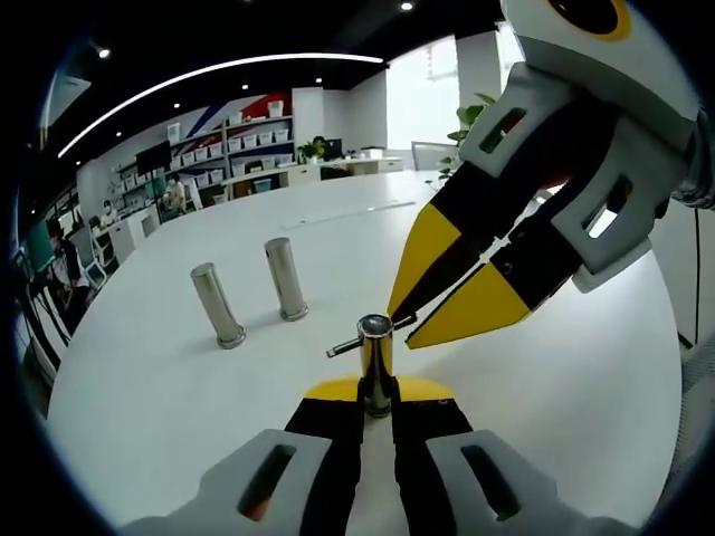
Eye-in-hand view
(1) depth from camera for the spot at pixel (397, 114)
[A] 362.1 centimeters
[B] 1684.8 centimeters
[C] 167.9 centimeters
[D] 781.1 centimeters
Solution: [A] 362.1 centimeters
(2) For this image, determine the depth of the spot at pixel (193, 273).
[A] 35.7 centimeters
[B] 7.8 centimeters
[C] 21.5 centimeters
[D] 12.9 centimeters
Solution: [D] 12.9 centimeters
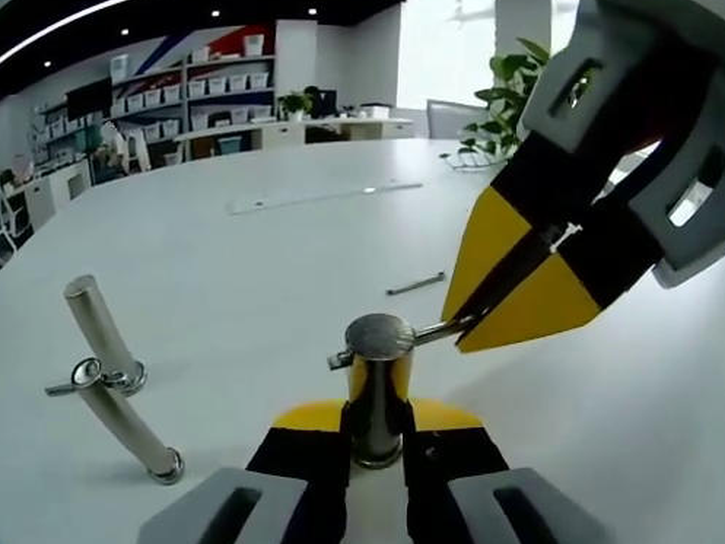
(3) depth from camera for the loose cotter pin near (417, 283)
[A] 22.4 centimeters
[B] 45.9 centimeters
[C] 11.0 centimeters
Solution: [A] 22.4 centimeters
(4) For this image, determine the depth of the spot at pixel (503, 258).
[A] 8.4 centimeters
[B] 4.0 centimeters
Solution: [A] 8.4 centimeters
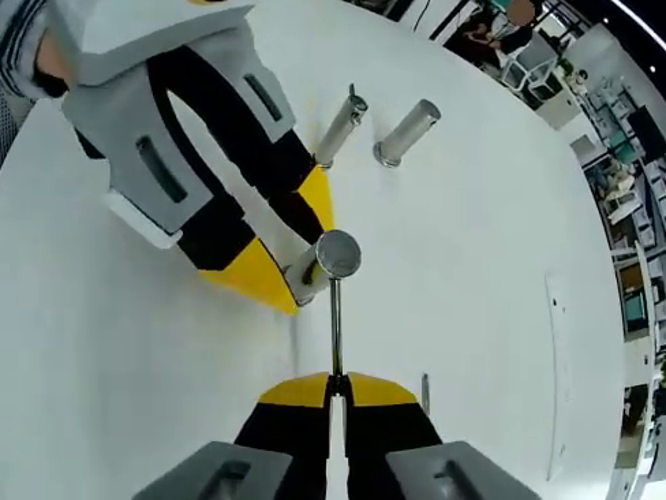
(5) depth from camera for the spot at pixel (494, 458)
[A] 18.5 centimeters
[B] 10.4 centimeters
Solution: [A] 18.5 centimeters
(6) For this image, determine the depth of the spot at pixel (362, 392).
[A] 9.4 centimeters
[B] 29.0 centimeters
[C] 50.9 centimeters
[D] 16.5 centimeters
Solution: [A] 9.4 centimeters
